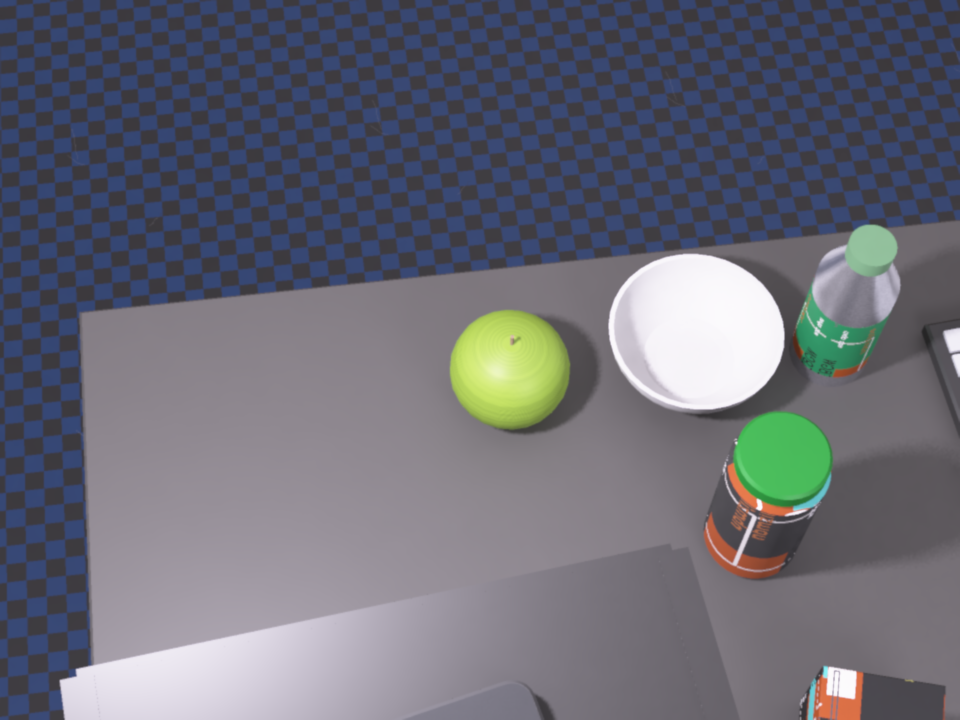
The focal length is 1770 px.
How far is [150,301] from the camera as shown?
7.183ft

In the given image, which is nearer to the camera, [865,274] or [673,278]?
[865,274]

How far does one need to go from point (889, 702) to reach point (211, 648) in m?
0.456

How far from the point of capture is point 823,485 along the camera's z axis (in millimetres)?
1046

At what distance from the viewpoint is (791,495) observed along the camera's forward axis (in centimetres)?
103.7

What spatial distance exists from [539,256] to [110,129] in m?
0.584

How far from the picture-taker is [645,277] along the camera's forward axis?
1.214 meters

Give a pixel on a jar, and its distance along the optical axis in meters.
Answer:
[768,494], 1.039 meters

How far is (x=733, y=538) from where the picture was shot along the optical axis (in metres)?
1.108

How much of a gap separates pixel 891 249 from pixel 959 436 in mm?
171

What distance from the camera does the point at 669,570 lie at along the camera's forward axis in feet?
2.595

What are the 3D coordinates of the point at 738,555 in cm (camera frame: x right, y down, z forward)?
(16.4, 12.4, 112.4)

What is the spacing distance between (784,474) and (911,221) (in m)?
1.298

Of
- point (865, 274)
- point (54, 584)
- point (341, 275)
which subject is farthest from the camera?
point (341, 275)

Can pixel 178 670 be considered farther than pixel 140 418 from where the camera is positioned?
No

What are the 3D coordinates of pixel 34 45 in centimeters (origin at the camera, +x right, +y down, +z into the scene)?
(-59.3, -41.9, 236.1)

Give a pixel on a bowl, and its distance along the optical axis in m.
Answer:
(696, 333), 1.233 m

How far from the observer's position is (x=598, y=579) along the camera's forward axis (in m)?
0.789

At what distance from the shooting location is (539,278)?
1255 mm
